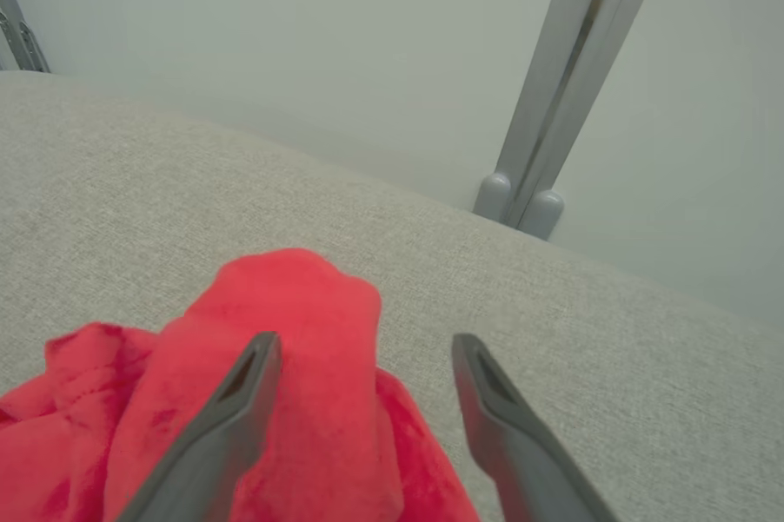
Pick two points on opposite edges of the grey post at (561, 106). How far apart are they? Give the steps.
True size ~ 7.5 cm
Opposite edges: (522, 91), (587, 116)
Size in pixels = sqrt((587 - 522)**2 + (116 - 91)**2) = 70 px
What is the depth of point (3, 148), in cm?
31.4
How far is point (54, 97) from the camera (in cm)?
37.4
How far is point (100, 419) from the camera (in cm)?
10.3
